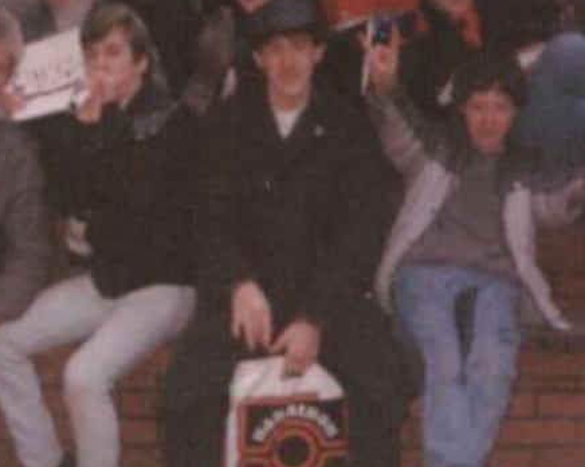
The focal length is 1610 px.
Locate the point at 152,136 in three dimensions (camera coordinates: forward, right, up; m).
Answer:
(4.56, -0.40, 0.27)

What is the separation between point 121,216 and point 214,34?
2.49ft

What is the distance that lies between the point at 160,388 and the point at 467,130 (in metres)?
1.16

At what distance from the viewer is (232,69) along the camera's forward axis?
16.5ft

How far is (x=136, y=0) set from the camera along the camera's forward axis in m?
5.06

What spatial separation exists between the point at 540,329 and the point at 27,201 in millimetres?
1549

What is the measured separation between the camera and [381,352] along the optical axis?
4.39m

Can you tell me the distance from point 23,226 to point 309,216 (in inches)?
31.9

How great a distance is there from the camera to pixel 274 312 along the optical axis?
14.7 feet

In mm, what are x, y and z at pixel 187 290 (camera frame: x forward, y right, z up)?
(4613, -302, -163)

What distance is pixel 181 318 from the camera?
4584 mm

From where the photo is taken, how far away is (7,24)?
4579 mm

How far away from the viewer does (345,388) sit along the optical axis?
4.42 meters

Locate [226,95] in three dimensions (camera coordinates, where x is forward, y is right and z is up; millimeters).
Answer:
(4829, -199, 411)

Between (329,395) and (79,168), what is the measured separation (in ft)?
3.12

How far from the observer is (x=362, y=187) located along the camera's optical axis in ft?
14.8

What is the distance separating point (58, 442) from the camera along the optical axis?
4766 millimetres

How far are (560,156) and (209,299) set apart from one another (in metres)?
1.32
